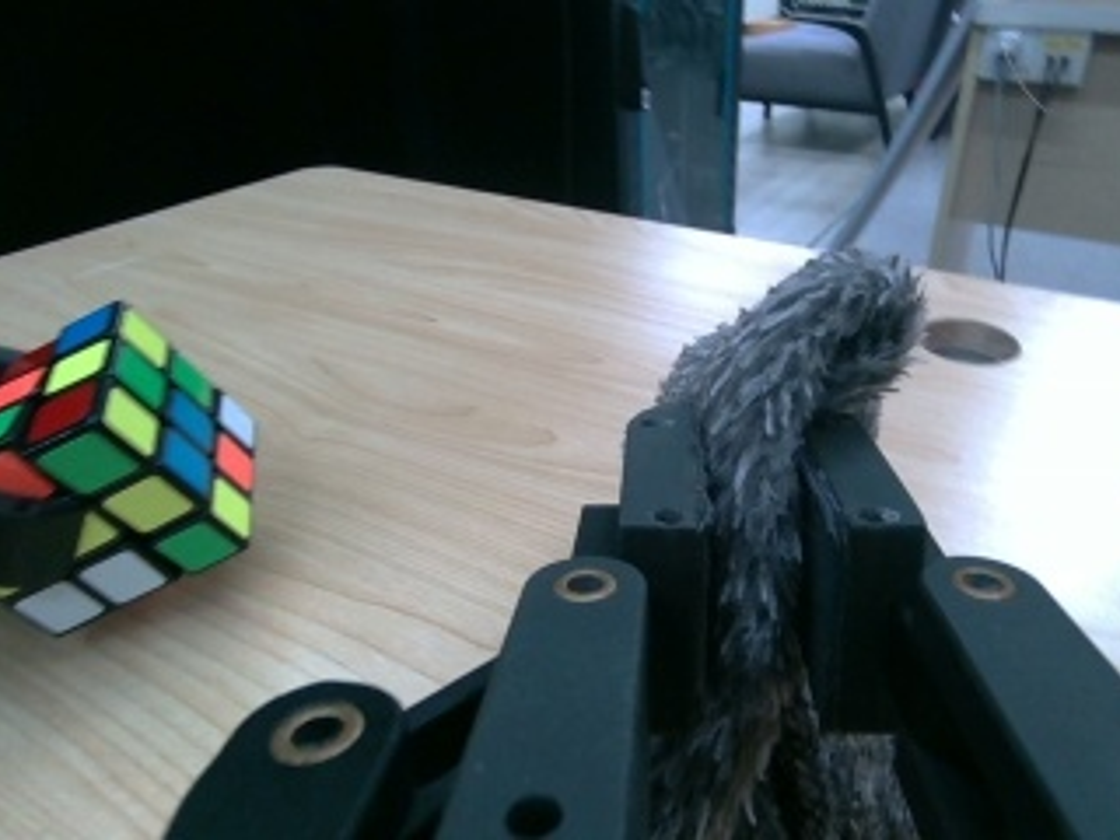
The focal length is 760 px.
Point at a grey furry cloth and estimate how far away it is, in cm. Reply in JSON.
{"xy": [757, 778], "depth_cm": 8.5}
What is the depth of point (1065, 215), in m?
1.396
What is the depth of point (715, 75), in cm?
185.4
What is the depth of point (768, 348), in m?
0.093
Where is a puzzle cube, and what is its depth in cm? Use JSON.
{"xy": [99, 425], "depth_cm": 17.6}
